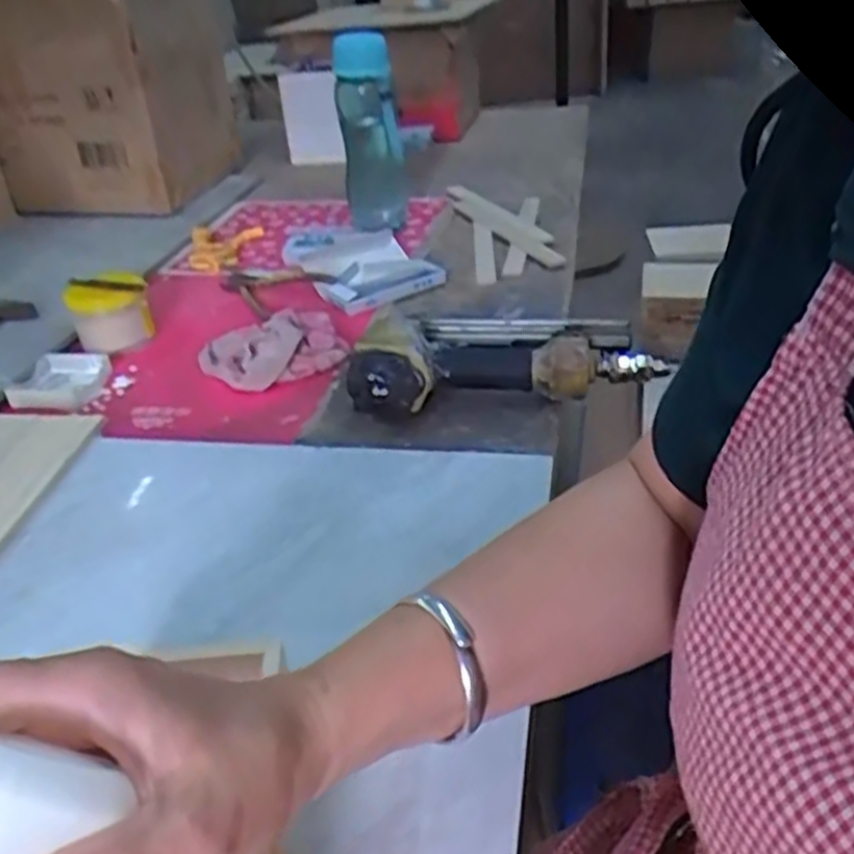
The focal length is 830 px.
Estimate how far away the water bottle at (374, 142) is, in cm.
105.7
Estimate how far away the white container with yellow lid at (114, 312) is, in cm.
86.9
